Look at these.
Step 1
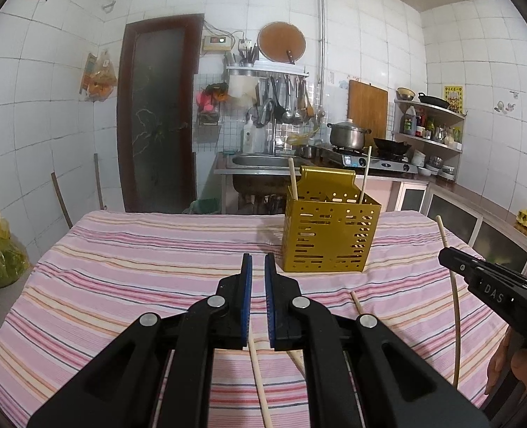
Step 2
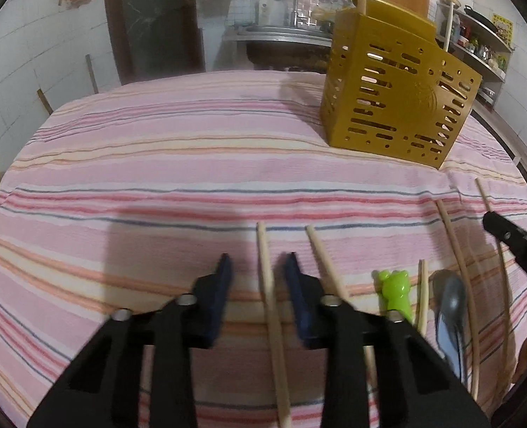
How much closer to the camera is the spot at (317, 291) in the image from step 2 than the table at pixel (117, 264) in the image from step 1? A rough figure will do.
224 millimeters
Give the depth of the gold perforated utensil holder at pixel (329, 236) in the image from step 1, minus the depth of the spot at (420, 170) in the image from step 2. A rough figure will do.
155 millimeters
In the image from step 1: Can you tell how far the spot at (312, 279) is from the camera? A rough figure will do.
336 millimeters
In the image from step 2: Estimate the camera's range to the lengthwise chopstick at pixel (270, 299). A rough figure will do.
111 millimeters
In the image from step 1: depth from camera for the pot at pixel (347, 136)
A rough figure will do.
1238 millimeters
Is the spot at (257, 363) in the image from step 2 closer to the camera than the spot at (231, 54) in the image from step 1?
yes
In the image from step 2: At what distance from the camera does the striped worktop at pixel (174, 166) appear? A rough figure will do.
165 millimeters
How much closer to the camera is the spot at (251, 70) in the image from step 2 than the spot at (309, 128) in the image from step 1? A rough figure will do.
1240 millimeters
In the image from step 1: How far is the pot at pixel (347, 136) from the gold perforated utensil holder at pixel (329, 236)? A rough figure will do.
1130 millimeters
